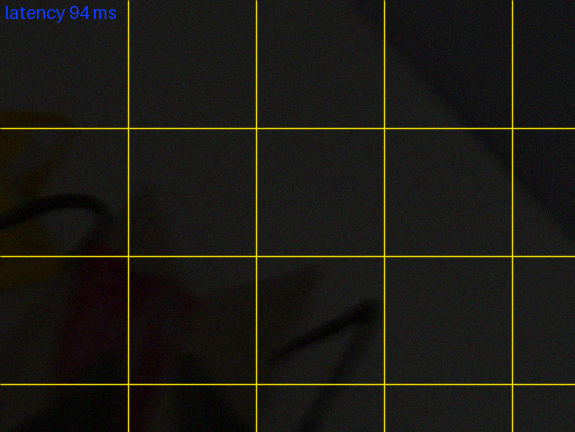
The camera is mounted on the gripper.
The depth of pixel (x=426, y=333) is 499 mm.
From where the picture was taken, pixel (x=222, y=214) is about 496 mm away.
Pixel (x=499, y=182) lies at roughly 573 mm from the camera.
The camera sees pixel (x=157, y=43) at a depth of 544 mm.
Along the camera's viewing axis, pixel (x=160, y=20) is 554 mm out.
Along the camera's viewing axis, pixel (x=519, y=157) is 572 mm out.
